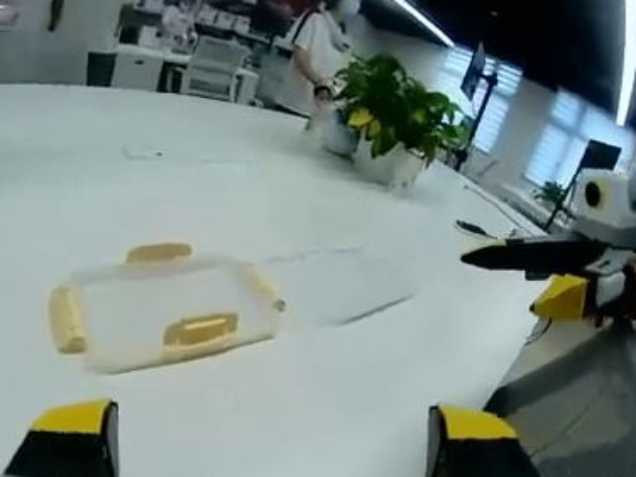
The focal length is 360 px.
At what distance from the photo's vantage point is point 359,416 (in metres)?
0.261

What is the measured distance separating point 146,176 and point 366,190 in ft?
1.662

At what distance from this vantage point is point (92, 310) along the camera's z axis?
0.240 m

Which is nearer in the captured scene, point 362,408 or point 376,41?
point 362,408

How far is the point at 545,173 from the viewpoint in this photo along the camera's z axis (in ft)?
15.721

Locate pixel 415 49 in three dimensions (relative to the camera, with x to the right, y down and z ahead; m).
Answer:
(1.854, -3.399, 5.696)

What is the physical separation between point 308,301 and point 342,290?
6.0cm

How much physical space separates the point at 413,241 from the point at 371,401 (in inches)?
16.55

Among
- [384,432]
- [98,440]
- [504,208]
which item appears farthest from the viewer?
[504,208]

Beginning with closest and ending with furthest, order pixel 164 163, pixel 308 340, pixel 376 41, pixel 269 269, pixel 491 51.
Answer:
pixel 308 340 < pixel 269 269 < pixel 164 163 < pixel 491 51 < pixel 376 41

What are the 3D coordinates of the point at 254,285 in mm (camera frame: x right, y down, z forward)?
(-64, 47, 356)

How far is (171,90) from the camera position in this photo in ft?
8.942

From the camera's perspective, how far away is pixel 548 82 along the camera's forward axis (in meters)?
4.534

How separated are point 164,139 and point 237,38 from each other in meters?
5.374

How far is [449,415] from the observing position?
0.330 feet

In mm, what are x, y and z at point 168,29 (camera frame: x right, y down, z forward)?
(-1700, -2507, 3444)

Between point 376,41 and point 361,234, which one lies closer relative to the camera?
point 361,234

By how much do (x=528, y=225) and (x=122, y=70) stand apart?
2.943 m

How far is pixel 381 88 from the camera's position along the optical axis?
814 millimetres

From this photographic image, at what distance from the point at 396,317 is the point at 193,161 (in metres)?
0.427

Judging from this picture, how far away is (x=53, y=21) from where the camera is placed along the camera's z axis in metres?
1.521

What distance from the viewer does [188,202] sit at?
457 mm
